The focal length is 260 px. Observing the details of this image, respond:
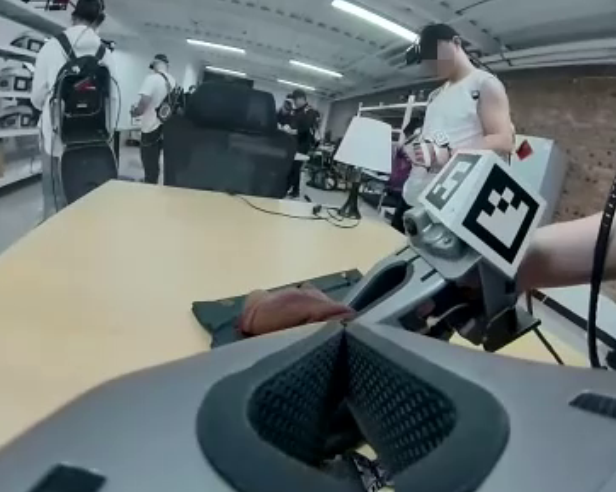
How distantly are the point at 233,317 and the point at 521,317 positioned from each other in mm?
330

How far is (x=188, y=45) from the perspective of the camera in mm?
4227

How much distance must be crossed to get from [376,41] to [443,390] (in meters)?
4.842

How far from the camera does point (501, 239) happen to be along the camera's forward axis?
142 millimetres

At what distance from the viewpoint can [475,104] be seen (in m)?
0.725

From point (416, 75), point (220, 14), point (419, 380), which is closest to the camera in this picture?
point (419, 380)

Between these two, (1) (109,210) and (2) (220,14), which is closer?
(1) (109,210)

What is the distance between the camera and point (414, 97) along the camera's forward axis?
3.475 metres

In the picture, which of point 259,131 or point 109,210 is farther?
point 259,131

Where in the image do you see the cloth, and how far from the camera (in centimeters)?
(286, 310), 21.7 centimeters

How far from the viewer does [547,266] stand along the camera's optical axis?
16.8 centimetres

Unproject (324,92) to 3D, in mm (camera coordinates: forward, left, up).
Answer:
(4666, -274, 3122)

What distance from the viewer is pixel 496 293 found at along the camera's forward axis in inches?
5.98

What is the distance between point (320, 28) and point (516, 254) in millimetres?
4664

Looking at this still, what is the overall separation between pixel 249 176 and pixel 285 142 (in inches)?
7.57

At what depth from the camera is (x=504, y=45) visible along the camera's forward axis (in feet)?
6.962

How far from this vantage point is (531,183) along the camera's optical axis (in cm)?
172.5

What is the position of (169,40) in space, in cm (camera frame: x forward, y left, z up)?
(405.7, 305.9, 410.1)
